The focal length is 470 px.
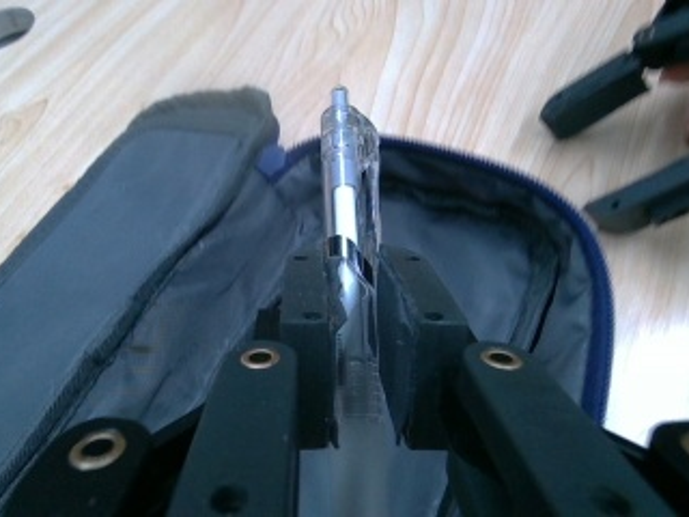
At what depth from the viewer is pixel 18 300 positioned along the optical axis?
17.5 centimetres

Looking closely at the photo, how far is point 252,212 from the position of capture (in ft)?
0.594

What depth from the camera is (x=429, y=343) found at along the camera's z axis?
78mm

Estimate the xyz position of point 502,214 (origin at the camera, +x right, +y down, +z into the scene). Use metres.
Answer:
(0.060, -0.017, 0.184)

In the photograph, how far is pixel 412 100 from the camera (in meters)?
0.250

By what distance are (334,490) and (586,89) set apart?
0.194 meters

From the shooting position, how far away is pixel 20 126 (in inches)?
10.03

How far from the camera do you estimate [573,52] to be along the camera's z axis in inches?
10.32

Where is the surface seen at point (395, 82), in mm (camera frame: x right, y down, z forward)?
(27, -96, 257)

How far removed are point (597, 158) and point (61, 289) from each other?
0.238 m

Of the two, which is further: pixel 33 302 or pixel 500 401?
pixel 33 302

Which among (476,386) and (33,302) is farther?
(33,302)

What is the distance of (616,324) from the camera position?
0.602 ft

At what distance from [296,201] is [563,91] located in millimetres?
131

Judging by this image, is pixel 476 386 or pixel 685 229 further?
pixel 685 229

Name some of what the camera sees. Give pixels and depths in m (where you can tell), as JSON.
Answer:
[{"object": "clear pen", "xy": [347, 184]}, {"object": "open pencil case", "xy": [173, 268], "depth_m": 0.163}]

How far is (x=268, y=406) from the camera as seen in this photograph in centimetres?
6.1

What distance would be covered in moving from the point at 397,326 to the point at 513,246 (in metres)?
0.114
